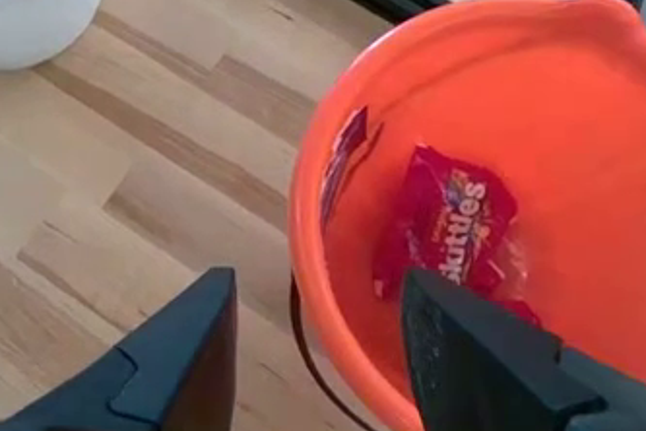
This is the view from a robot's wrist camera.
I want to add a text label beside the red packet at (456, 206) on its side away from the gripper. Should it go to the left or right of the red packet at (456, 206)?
right
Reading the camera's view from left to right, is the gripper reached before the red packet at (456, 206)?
yes
